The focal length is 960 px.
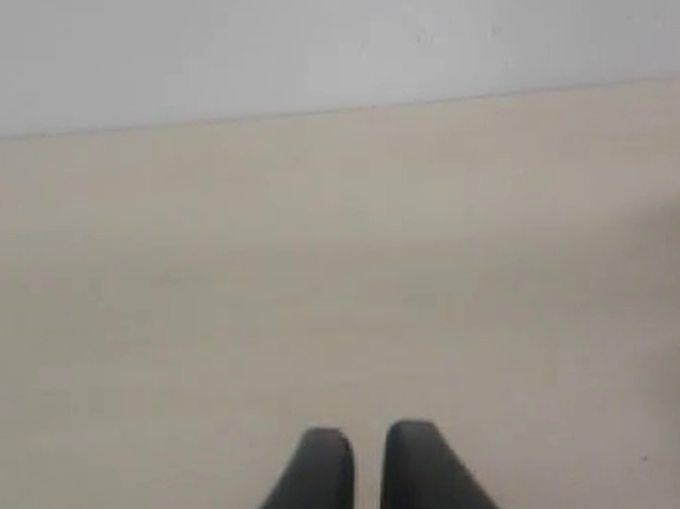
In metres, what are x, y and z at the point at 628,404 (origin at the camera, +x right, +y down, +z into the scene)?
(0.119, 0.062, 0.393)

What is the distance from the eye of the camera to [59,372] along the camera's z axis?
1.466 feet

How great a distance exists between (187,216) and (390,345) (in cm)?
18.1

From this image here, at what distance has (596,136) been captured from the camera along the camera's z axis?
61.8 centimetres

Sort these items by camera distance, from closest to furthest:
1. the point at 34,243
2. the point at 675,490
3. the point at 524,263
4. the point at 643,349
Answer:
1. the point at 675,490
2. the point at 643,349
3. the point at 524,263
4. the point at 34,243

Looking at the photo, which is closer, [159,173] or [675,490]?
[675,490]

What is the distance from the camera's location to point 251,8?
64.4cm

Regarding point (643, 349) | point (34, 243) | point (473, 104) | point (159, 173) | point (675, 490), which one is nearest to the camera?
point (675, 490)

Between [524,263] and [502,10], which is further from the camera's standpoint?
[502,10]

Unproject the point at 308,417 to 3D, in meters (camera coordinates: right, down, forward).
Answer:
(-0.013, 0.069, 0.403)

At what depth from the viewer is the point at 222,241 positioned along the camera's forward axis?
1.766 ft

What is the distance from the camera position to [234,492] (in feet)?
1.214

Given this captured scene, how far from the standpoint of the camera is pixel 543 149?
608mm

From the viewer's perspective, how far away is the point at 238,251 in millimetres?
528

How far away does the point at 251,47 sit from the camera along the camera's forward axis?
0.658m

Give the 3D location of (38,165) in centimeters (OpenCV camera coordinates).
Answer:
(-20.0, -5.9, 64.9)

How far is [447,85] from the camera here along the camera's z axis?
68.2cm

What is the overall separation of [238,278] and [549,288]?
16.0 cm

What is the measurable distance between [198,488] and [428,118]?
363mm

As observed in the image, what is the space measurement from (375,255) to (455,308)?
6.7 cm

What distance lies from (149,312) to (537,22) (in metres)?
0.347

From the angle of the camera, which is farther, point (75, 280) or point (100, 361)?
point (75, 280)

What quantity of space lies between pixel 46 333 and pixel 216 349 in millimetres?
89
